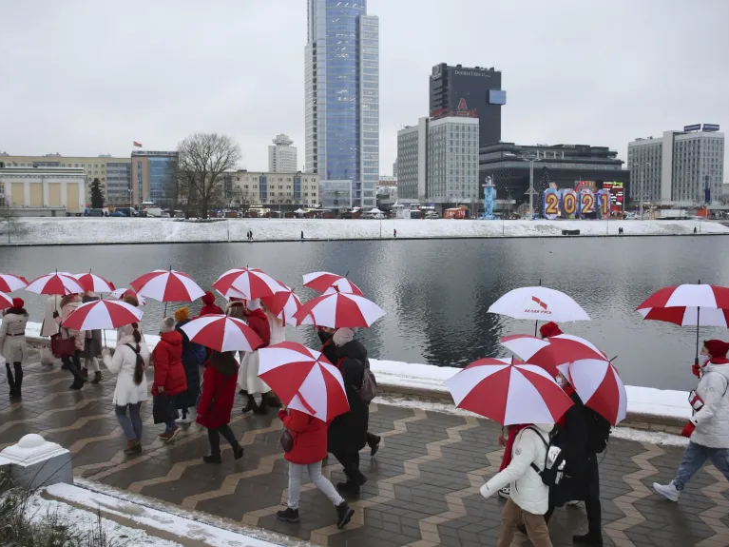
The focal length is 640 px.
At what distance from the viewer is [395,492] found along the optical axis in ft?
21.2

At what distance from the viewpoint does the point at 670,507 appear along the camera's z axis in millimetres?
6260

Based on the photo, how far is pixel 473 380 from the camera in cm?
461

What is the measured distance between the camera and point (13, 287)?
11.6m

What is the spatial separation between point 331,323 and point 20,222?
71.5 meters

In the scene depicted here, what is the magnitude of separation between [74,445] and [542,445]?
5.70m

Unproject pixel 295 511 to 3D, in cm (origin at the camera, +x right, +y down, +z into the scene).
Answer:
(-63, 214, 571)

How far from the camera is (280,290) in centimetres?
955

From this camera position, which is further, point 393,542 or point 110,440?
point 110,440

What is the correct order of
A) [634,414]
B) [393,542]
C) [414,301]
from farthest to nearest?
[414,301] → [634,414] → [393,542]

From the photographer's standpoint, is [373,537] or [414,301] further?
[414,301]

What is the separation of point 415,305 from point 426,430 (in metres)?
16.9

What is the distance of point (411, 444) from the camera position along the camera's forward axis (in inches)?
307

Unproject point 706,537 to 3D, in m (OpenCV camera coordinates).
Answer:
(2.97, 2.30, 5.71)

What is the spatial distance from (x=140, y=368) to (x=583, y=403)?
4801 millimetres

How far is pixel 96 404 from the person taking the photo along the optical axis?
30.4 ft

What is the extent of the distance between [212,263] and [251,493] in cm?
3779

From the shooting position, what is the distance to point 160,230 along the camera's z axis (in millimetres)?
70747

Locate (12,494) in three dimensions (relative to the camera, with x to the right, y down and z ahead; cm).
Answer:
(-273, 171, 483)

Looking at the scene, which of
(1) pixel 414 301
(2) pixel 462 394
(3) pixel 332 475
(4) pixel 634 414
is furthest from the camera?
(1) pixel 414 301

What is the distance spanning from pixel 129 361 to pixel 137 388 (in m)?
0.32

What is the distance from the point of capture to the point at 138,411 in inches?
291

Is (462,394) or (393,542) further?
(393,542)
